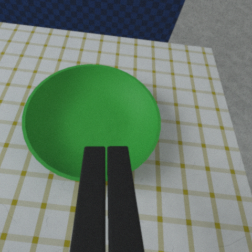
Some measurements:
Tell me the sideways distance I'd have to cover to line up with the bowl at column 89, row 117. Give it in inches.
Left: 0.7 in

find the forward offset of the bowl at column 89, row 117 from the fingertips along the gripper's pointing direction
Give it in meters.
0.085 m

